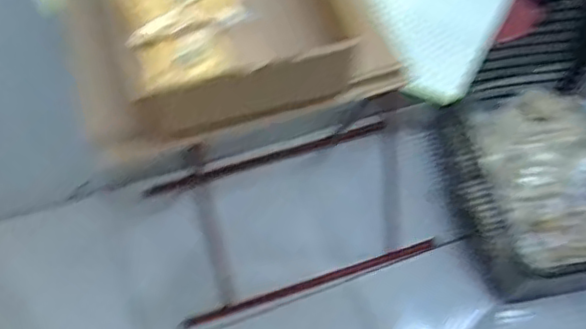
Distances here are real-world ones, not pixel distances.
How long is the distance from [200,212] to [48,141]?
320 millimetres

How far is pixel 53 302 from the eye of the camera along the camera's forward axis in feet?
4.710

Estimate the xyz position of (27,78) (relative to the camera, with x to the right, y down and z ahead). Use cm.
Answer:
(-46.4, -15.0, 121.4)

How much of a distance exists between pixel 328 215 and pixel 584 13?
652 mm

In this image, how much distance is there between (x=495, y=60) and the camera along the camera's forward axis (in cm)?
143.2

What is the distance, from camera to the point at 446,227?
1350mm

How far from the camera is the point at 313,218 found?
1.397 meters

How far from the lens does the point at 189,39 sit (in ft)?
2.429

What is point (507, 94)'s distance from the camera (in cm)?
150.0

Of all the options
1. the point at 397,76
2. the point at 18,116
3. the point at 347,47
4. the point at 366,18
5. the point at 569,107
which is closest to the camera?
the point at 347,47

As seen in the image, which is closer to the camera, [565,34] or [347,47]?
[347,47]

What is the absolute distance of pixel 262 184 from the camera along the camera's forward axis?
1.385m

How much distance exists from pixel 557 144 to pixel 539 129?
4.6 cm

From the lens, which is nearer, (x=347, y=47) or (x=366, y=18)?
(x=347, y=47)

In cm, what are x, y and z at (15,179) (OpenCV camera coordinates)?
(-54.9, 3.0, 137.5)

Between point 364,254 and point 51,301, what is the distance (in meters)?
0.654

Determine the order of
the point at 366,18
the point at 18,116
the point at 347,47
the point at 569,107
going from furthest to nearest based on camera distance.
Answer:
the point at 569,107 → the point at 18,116 → the point at 366,18 → the point at 347,47

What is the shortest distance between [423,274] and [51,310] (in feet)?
2.522

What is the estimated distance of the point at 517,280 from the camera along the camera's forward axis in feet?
4.070

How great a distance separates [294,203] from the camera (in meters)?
1.394

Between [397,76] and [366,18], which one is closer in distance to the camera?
[397,76]

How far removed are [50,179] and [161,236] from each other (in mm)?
249

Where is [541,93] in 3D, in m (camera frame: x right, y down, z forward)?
(0.549, -0.157, 1.501)
